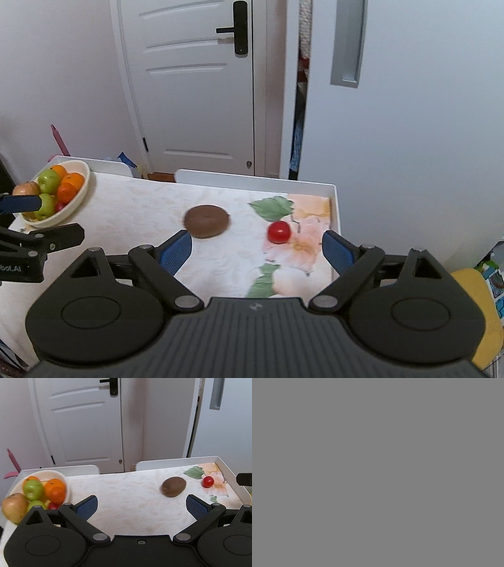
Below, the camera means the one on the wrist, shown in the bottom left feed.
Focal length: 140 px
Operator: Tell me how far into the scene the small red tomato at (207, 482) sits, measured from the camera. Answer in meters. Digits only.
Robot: 0.356
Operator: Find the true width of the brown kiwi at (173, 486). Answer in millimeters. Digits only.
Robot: 63
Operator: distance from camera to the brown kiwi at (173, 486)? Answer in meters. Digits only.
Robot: 0.326
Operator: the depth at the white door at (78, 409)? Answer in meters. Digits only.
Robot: 1.053
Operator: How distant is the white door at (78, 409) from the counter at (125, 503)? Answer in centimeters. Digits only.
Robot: 105.6
